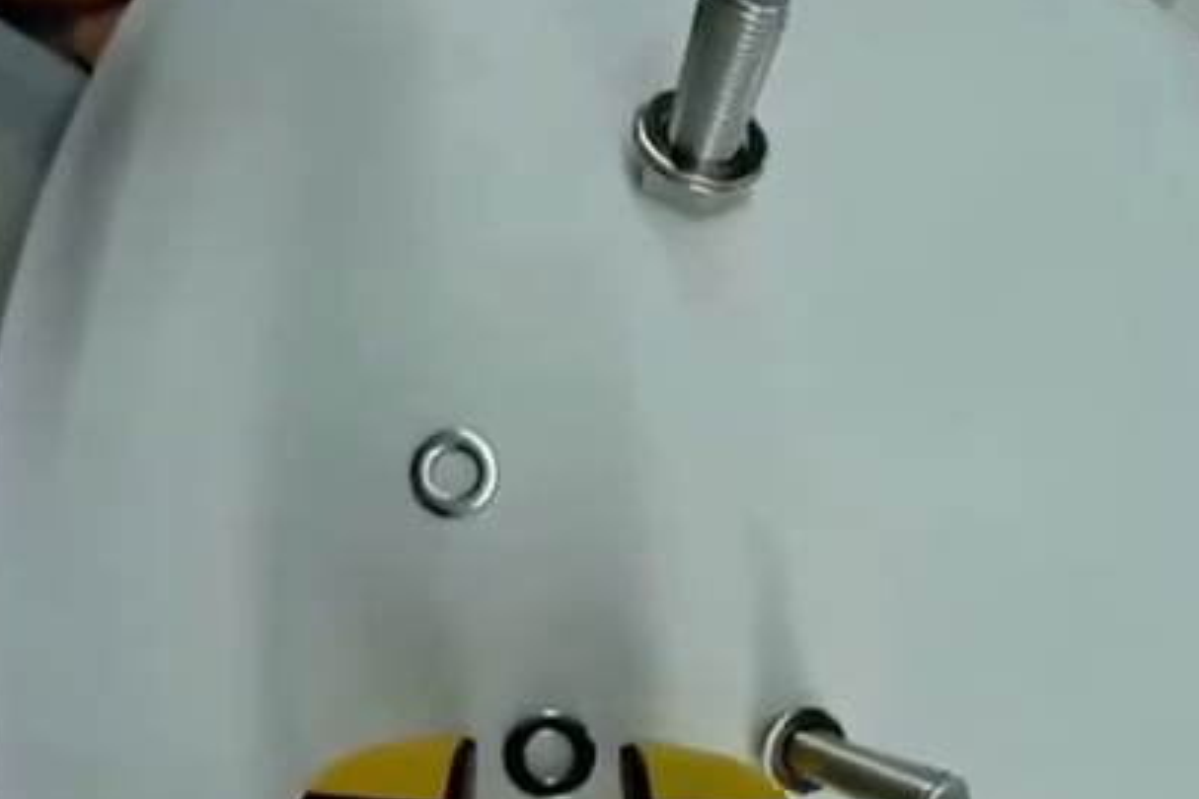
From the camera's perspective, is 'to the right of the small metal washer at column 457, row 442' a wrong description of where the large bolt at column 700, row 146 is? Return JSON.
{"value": "no"}

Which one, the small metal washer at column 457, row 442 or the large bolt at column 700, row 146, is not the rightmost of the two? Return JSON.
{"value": "the small metal washer"}

